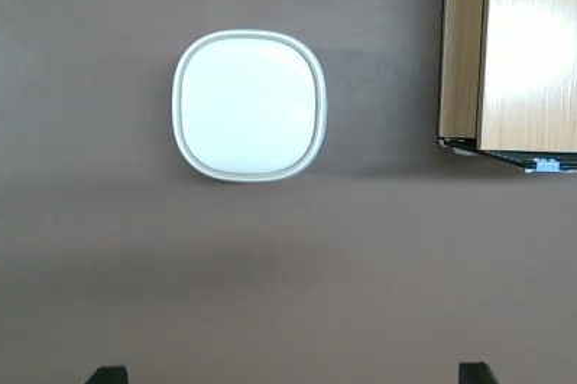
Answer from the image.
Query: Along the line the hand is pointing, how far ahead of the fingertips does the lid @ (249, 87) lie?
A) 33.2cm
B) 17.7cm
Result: A
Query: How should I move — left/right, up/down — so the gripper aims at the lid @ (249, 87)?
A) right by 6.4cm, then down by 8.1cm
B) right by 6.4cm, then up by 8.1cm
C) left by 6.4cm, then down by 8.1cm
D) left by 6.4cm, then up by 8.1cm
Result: D
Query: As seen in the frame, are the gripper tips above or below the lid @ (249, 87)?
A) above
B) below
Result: B
